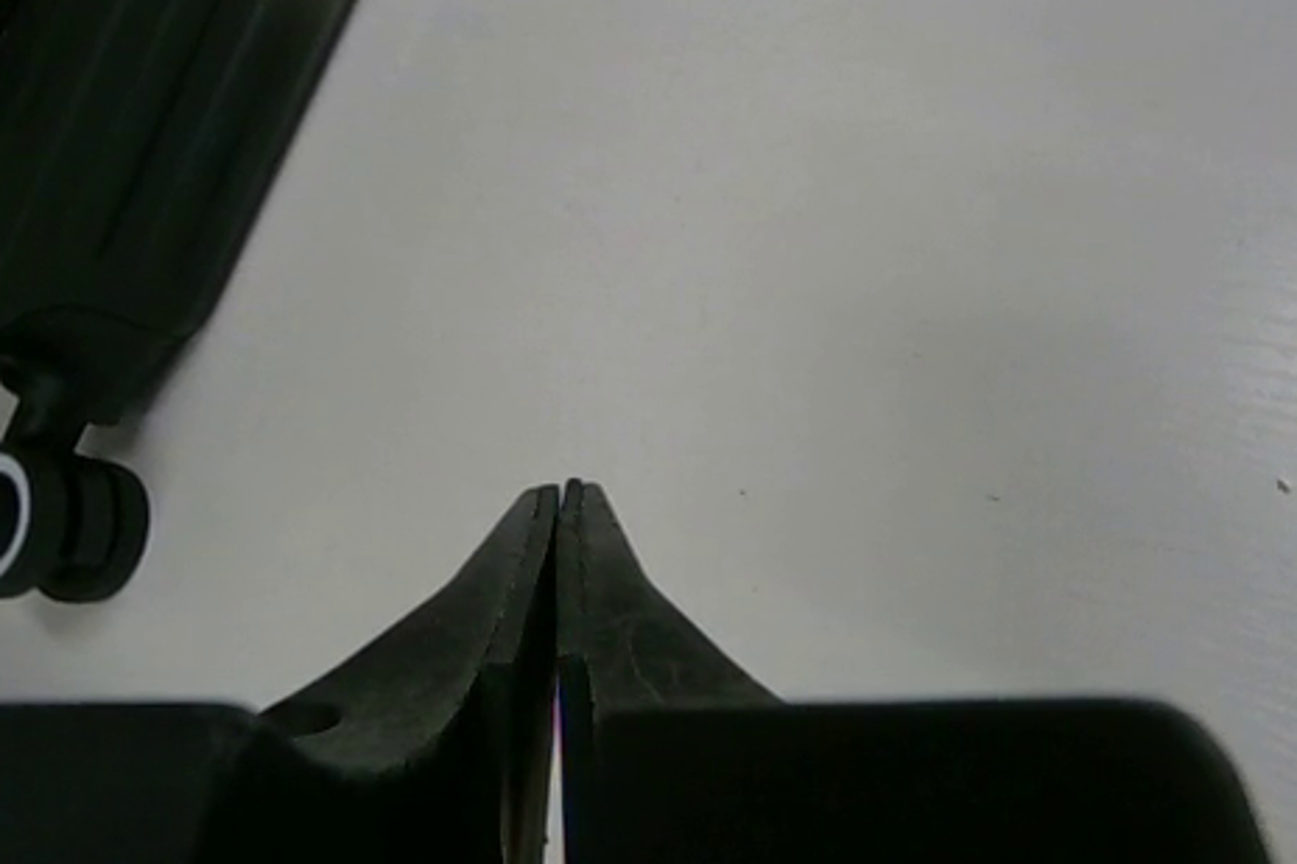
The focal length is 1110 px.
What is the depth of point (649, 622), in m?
0.10
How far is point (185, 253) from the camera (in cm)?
39.4
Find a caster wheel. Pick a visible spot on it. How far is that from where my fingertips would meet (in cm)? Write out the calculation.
Where the fingertips would meet: at (561, 506), depth ≈ 14.9 cm
Caster wheel: at (46, 521), depth ≈ 36.3 cm
Ahead = object depth - fingertip depth = 36.3 - 14.9 = 21.4 cm
Right of the fingertips ≈ -17.8 cm
Down from the fingertips ≈ 3.3 cm
Distance = sqrt(ahead^2 + right^2 + down^2) = sqrt(21.4^2 + (-17.8)^2 + 3.3^2) = 28.0 cm
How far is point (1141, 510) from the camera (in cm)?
23.2
